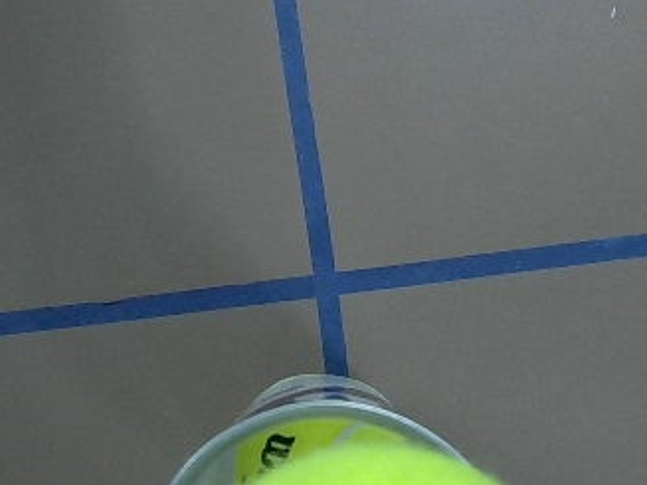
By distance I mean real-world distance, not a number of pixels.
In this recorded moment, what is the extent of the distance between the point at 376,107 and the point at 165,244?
113mm

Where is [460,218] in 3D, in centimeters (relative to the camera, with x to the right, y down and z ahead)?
(6.1, -1.1, 40.7)

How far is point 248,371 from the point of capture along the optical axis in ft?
1.31

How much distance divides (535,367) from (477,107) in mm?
118

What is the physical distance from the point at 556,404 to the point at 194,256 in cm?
17.1

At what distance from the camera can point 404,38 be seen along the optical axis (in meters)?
0.41

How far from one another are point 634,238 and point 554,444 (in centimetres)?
9.7

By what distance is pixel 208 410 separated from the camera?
0.40 m

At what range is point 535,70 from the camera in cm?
41.4

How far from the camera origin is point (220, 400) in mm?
399

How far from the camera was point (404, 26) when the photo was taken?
0.42 m

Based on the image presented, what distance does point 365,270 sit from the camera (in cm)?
40.5

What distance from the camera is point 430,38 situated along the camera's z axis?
41.5 cm

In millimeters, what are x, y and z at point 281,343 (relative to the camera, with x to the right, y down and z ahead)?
(-18, 44, 402)

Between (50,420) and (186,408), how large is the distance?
2.37 inches

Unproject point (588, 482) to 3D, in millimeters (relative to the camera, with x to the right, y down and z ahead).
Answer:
(114, 103, 397)

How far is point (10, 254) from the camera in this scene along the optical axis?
1.329ft

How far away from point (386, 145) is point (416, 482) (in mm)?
290
